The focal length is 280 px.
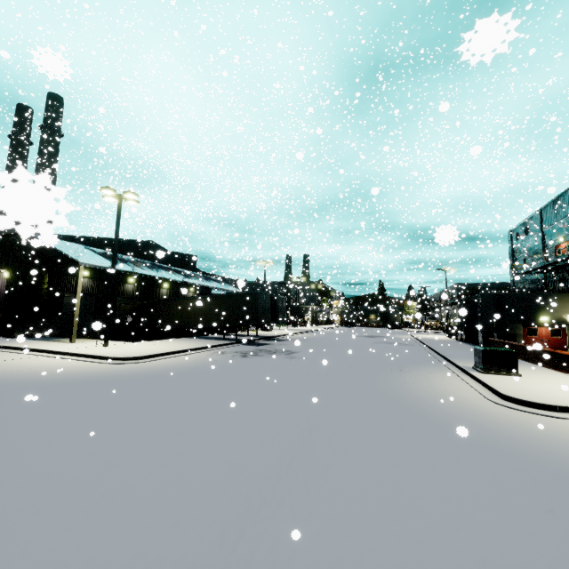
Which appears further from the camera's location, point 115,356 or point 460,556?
point 115,356

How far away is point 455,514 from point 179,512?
3.62 meters

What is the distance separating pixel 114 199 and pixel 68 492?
19.3 meters

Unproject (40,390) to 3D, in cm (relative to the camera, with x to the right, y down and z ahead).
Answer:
(-757, 329, 882)

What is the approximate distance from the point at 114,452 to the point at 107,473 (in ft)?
2.38

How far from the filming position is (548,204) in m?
30.0

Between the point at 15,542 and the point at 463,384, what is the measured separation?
44.0ft

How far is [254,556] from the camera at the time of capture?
9.87 ft

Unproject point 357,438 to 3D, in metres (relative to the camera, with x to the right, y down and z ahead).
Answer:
(1.56, 3.28, 6.06)

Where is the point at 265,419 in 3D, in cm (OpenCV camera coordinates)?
(-47, 333, 702)

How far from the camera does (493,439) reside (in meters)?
6.26

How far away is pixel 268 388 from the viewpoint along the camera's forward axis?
1005 centimetres

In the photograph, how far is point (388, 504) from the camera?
12.9ft

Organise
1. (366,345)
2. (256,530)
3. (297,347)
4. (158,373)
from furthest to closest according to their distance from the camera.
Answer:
(366,345)
(297,347)
(158,373)
(256,530)

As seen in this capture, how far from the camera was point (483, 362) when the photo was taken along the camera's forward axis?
12836mm

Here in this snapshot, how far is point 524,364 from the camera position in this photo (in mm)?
15867

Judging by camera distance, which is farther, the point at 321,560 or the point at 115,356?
the point at 115,356

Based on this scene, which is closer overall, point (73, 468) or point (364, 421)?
point (73, 468)

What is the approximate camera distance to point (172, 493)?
402cm

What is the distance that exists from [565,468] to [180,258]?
38.2 meters

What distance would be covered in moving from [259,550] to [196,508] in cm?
109

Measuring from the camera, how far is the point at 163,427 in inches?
249

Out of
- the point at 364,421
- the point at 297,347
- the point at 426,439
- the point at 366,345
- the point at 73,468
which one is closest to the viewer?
the point at 73,468
